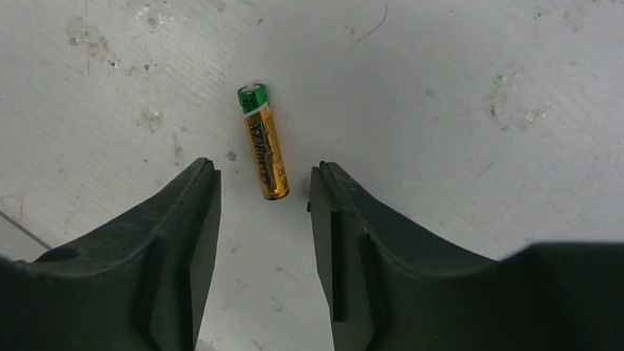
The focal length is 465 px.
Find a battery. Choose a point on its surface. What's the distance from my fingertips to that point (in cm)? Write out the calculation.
Where the fingertips would meet: at (264, 167), depth ~ 14.9 cm
Battery: at (263, 141), depth ~ 16.5 cm
Ahead = object depth - fingertip depth = 16.5 - 14.9 = 1.6 cm
Right of the fingertips ~ -0.1 cm
Down from the fingertips ~ -0.7 cm
Straight-line distance = sqrt(ahead**2 + right**2 + down**2) = sqrt(1.6**2 + (-0.1)**2 + (-0.7)**2) = 1.7 cm
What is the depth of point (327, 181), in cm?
12.5
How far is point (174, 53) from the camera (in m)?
0.166
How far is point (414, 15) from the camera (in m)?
0.156
